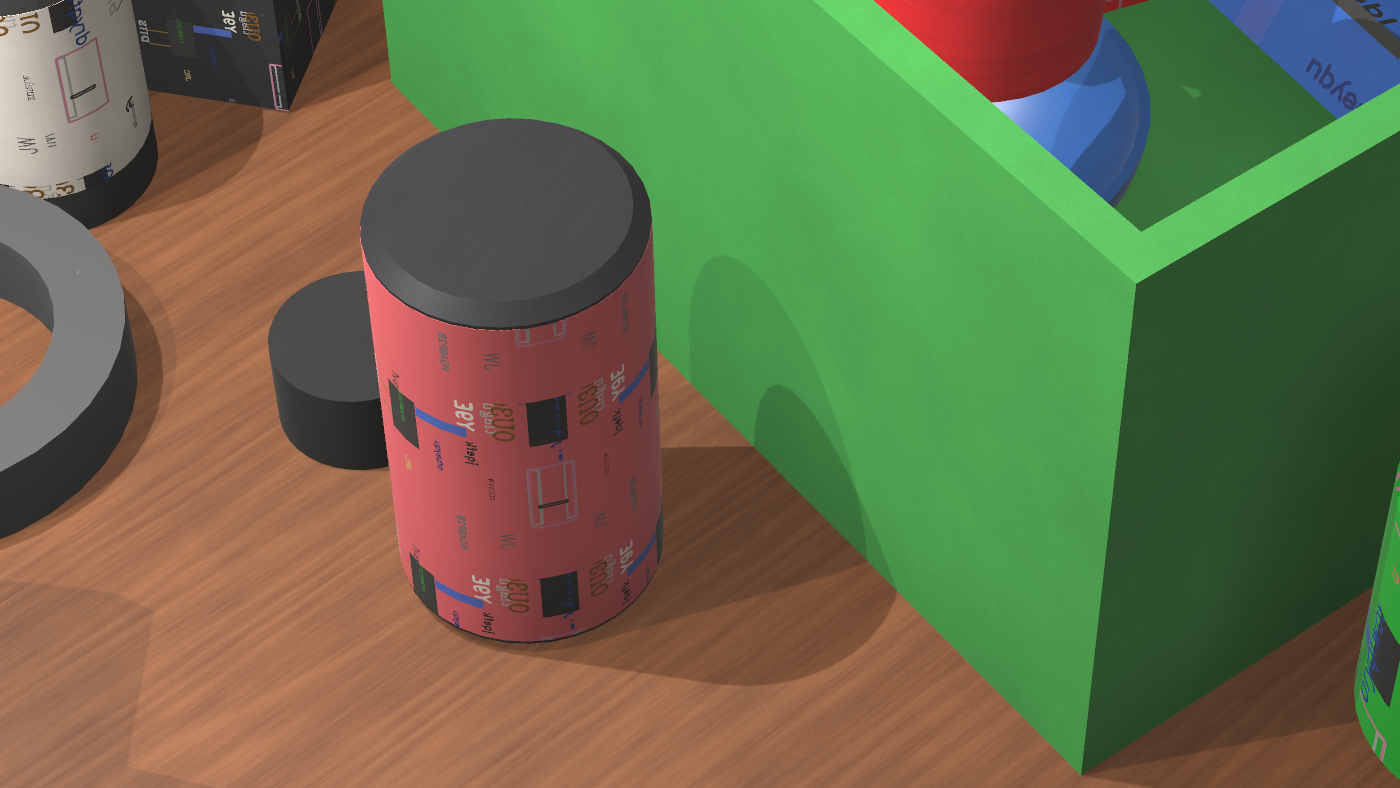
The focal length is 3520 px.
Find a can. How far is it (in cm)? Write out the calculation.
Pixel: (518, 376)
Edges: (380, 392), (657, 369)
Apparent size = √((657 - 380)² + (392 - 369)²) = 278 px
Real size ≈ 6.4 cm
Distance = focal length × real size / apparent size = 3520 × 6.4 / 278 = 81.0 cm
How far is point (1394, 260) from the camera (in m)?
0.77
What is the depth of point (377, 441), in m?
0.89
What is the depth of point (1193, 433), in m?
0.76
